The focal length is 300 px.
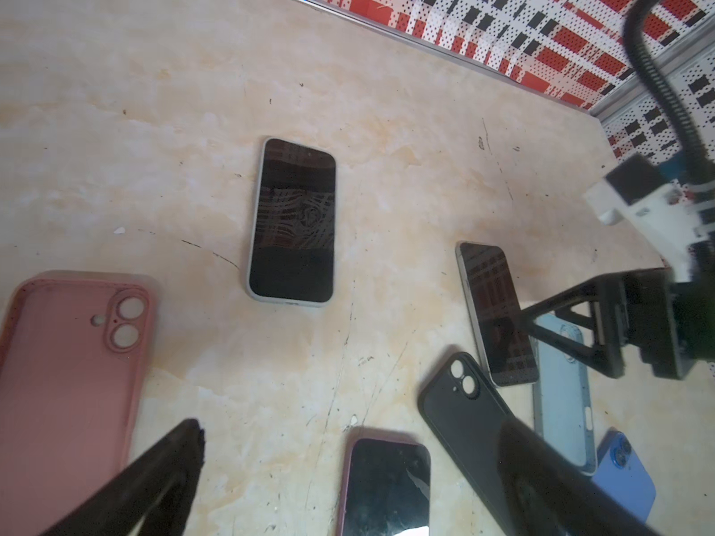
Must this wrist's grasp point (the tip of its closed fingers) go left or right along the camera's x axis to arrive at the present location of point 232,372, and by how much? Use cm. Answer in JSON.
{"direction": "left", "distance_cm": 8.8}

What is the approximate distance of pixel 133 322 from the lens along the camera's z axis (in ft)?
0.66

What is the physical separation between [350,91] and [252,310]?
0.900ft

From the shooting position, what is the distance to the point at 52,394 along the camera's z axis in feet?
0.57

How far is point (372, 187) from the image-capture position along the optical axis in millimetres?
328

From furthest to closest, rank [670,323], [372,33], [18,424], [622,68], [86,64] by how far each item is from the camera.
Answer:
1. [622,68]
2. [372,33]
3. [86,64]
4. [670,323]
5. [18,424]

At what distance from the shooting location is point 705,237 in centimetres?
20.5

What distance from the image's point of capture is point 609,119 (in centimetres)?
66.7

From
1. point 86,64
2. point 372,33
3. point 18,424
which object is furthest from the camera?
point 372,33

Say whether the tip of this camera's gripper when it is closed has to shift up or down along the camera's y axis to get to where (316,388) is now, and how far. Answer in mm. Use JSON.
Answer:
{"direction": "down", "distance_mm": 39}

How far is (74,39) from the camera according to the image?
24.8cm

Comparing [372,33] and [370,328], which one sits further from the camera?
[372,33]

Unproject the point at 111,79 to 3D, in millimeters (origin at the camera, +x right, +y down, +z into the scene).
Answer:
(-210, -150, 250)

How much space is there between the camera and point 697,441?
1.355ft

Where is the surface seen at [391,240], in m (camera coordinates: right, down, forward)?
(0.035, -0.026, 0.315)

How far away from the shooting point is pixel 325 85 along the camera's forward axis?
34.9 cm

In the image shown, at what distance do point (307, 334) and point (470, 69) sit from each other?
488 millimetres

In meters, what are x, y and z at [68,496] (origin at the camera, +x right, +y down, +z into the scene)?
(-0.161, 0.119, 0.164)

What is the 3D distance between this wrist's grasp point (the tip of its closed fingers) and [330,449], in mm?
155

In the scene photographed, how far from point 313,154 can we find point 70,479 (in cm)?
27.8

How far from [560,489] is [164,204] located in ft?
0.91

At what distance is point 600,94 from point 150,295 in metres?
0.86

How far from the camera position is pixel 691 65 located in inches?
22.12

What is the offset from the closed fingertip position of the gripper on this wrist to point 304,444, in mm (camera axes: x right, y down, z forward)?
(-35, 71, 127)

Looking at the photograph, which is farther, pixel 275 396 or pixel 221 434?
pixel 275 396

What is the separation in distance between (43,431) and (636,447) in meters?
0.55

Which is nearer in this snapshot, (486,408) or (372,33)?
(486,408)
